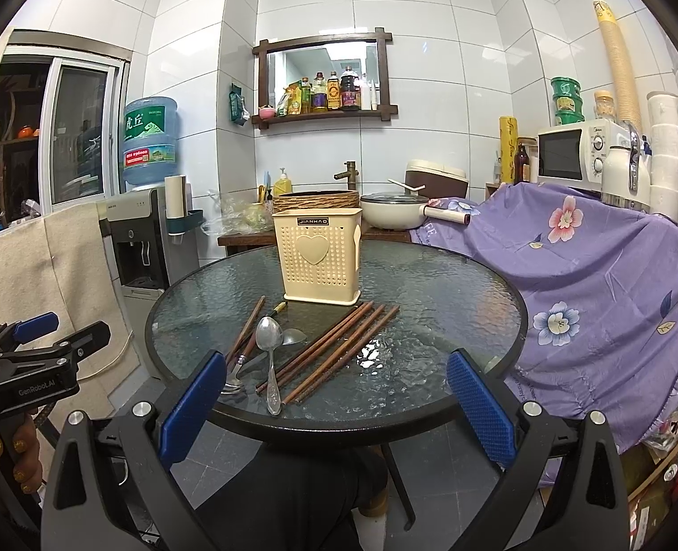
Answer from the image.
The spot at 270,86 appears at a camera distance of 124 cm.
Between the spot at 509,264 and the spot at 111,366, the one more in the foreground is the spot at 509,264.
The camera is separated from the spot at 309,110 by 121 cm.
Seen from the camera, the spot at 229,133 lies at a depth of 110 cm.
